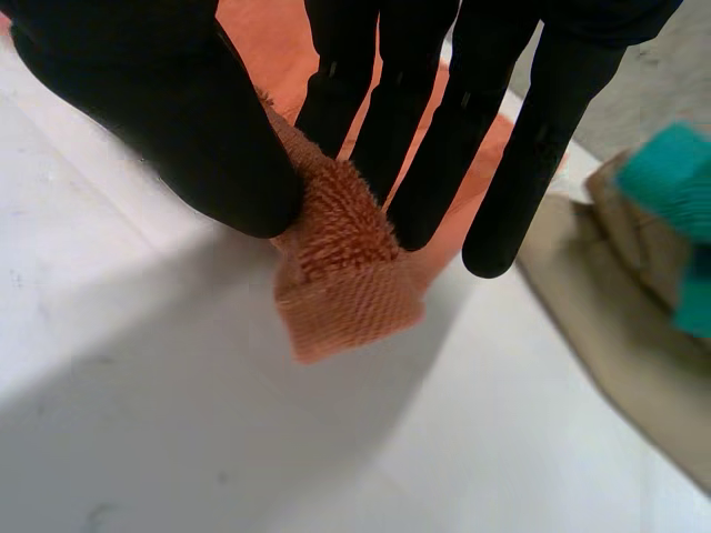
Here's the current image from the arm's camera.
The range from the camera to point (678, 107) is 48.2 centimetres.
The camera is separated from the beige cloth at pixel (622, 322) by 20.6 centimetres.
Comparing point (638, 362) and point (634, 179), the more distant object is point (638, 362).
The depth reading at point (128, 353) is 11.2 centimetres.
